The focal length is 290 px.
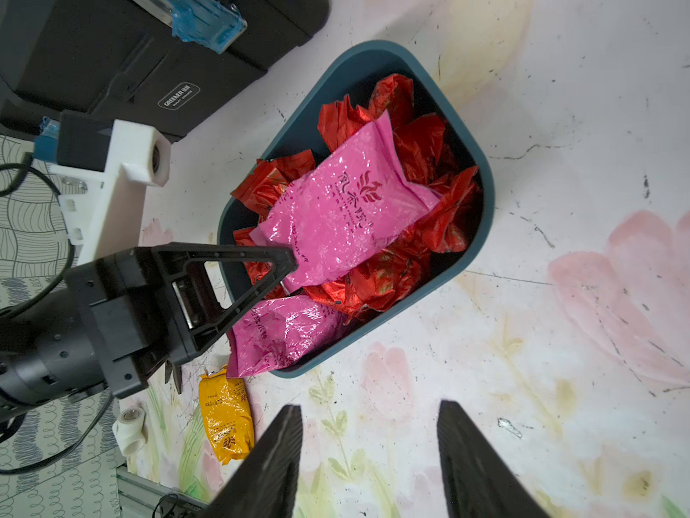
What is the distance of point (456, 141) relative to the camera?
0.179 metres

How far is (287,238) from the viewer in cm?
19.8

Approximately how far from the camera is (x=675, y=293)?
0.156 meters

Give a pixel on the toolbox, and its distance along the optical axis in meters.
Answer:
(149, 59), 0.280 meters

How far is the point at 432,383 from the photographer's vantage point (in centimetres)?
24.6

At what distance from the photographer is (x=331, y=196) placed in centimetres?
17.2

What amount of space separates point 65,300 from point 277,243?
4.65 inches

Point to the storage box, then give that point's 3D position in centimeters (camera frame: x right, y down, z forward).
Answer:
(486, 210), at (7.8, -2.5, 15.3)

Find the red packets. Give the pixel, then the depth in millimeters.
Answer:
[423, 139], 190 millimeters

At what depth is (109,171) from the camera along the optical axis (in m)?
0.176

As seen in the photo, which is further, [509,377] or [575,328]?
[509,377]

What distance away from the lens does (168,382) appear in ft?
1.690

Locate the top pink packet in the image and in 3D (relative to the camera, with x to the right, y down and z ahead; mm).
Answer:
(341,210), at (-1, -27, 170)

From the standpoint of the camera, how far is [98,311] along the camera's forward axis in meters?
0.151

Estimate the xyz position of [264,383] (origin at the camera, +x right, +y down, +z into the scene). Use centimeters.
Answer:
(-9.9, 14.5, 37.3)

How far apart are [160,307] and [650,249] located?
293 millimetres

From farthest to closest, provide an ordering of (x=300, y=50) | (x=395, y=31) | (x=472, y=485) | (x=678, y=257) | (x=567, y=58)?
(x=300, y=50) > (x=395, y=31) > (x=567, y=58) > (x=678, y=257) > (x=472, y=485)

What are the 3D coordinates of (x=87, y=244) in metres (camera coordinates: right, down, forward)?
(-0.147, -0.008, 0.177)

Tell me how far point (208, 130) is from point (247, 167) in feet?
0.331

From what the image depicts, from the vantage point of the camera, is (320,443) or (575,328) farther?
(320,443)

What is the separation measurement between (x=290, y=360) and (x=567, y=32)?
305 millimetres
